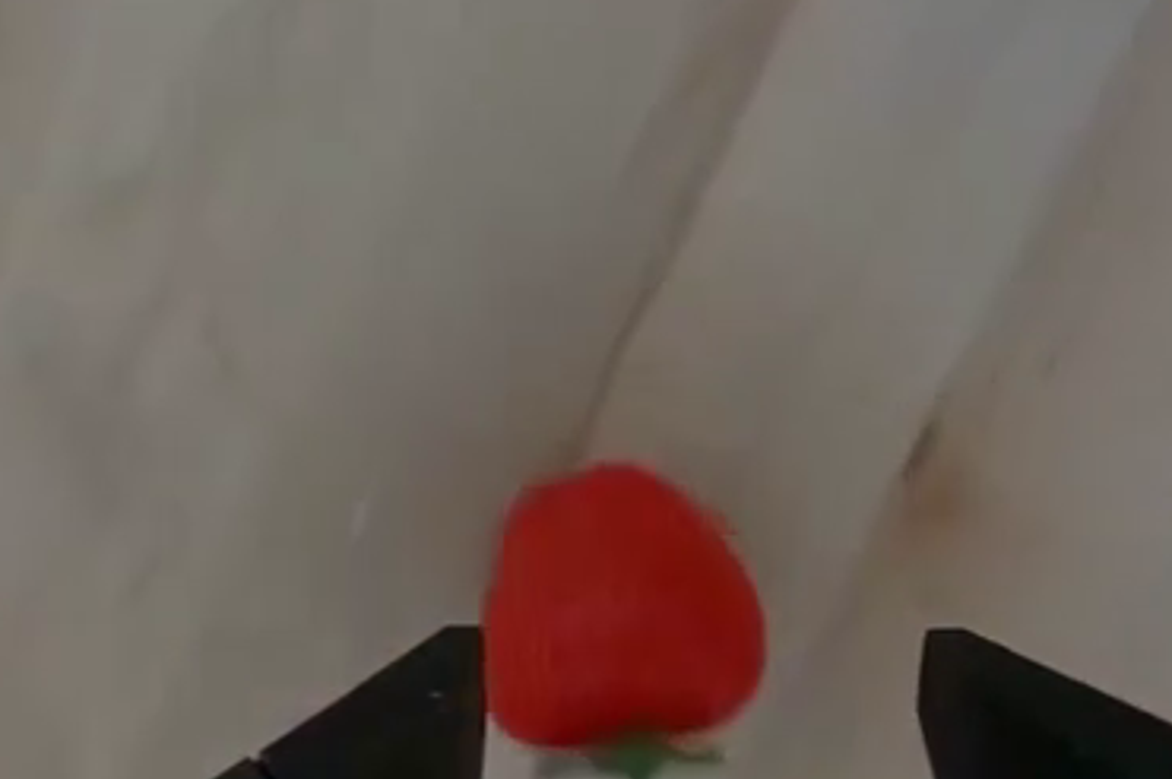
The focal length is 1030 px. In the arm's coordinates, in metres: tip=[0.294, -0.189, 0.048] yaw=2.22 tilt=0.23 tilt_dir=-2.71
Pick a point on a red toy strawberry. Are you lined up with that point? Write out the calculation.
Red toy strawberry: at (622, 606)
Spot straight below the gripper: (678, 625)
Error right in the picture ≈ -0.008 m
Error up in the picture ≈ 0.003 m
Picture right, in the arm's axes = (cos(yaw), sin(yaw)) = (cos(2.22), sin(2.22)) = (-0.605, 0.797)
Picture up, in the arm's axes = (-sin(yaw), cos(yaw)) = (-0.797, -0.605)
Move = error right × picture right + error up × picture up = -0.008 × (-0.605, 0.797) + 0.003 × (-0.797, -0.605) = (0.002, -0.008) m
Target = tip + move = (0.294, -0.189) + (0.002, -0.008) = (0.296, -0.197) m
Length of the move = √(0.002² + (-0.008)²) = 0.008 m
Lined up (within 0.02 m)? 0.008 < 0.02, so yes
